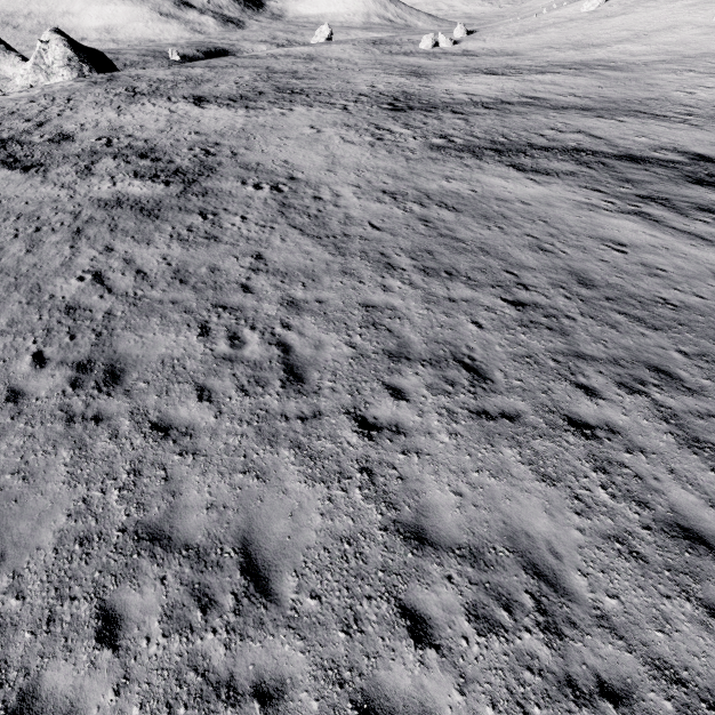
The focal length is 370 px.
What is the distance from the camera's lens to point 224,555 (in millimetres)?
5479

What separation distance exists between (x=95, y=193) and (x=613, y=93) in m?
44.7

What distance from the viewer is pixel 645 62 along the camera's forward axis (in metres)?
45.0

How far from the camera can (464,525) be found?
574cm

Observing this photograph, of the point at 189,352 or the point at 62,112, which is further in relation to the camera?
the point at 62,112

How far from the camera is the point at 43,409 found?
7614mm

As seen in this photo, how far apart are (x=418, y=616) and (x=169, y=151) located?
2660 cm

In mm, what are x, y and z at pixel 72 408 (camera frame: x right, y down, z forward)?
(-5911, 1059, 7625)

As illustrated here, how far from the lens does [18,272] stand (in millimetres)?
11791

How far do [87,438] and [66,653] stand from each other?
11.9 ft

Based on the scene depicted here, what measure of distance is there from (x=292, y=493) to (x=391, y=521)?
1.70m

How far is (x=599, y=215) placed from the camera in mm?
14555

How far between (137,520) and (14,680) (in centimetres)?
205

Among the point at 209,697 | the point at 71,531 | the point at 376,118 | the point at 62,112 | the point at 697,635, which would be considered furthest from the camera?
the point at 62,112

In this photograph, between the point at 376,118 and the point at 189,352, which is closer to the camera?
the point at 189,352

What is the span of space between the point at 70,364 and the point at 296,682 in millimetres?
8197

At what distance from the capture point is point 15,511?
19.8 feet

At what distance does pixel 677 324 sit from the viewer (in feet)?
30.8

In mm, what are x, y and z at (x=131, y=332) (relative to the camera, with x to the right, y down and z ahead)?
(-5787, -627, 9436)

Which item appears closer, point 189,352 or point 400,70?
point 189,352

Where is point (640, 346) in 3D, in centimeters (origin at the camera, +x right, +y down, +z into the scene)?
(684, -26, 878)

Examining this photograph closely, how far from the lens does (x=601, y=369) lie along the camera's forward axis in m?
8.23

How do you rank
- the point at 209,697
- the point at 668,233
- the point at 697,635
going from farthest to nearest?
the point at 668,233, the point at 697,635, the point at 209,697
